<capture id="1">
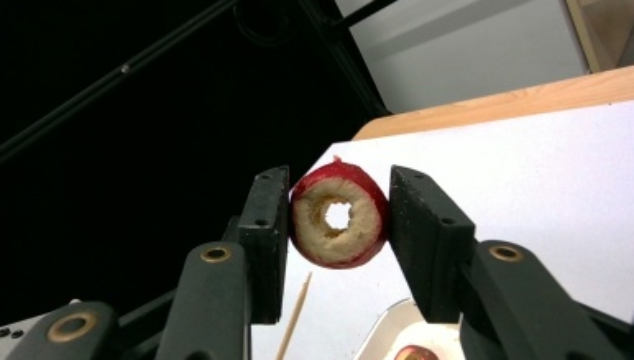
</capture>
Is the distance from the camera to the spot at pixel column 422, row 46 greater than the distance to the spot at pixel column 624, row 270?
yep
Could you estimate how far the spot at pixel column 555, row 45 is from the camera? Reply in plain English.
Somewhere near 128.3 cm.
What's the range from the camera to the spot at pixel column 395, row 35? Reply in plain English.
161.7 cm, roughly.
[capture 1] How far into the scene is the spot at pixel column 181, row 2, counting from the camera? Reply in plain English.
Roughly 119.7 cm.
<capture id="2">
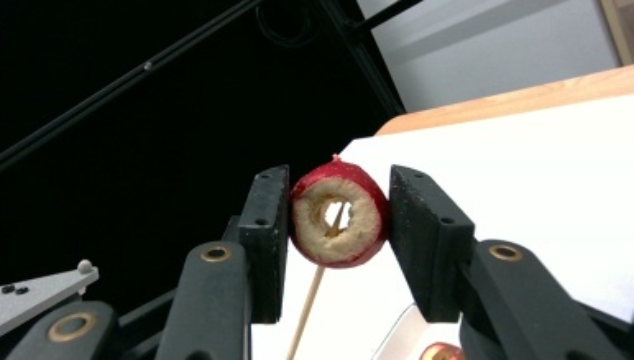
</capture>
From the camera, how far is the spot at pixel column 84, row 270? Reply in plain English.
That's 16.3 cm.
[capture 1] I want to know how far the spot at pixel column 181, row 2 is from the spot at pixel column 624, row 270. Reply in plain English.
Approximately 135.1 cm.
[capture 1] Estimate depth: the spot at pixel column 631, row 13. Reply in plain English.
About 114.7 cm from the camera.
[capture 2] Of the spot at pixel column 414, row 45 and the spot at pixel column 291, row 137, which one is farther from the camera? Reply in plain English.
The spot at pixel column 414, row 45 is the farther one.
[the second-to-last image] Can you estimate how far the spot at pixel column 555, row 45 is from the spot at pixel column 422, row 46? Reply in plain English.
Looks like 50.0 cm.
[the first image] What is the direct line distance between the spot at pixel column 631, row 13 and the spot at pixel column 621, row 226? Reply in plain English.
It comes to 134.5 cm.
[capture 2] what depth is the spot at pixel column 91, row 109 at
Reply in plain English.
Looks like 102.9 cm.
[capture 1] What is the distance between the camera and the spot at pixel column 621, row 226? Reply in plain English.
Close to 23.0 cm.
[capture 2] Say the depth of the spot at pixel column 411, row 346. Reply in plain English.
Estimated at 23.4 cm.
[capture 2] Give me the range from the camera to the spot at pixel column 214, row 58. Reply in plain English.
Close to 123.3 cm.
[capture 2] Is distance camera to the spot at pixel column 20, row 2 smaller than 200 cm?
yep
